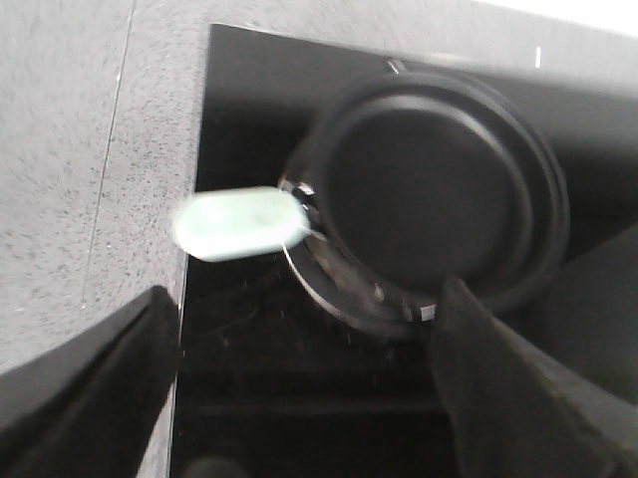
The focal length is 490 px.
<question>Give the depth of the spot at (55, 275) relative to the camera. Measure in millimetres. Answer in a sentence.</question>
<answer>Along the camera's viewing axis, the spot at (55, 275) is 313mm out.</answer>
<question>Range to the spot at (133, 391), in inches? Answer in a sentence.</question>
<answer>The depth of the spot at (133, 391) is 3.5in.</answer>
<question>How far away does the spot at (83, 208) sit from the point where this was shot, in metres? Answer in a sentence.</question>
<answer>Relative to the camera, the spot at (83, 208) sits at a depth of 0.335m.</answer>
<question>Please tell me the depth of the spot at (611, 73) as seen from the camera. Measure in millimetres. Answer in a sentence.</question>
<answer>The distance between the lens and the spot at (611, 73) is 516mm.</answer>
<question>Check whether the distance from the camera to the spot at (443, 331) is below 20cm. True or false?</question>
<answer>True.</answer>
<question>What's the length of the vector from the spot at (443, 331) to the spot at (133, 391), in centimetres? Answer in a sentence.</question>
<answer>The straight-line distance between the spot at (443, 331) and the spot at (133, 391) is 6.4cm.</answer>
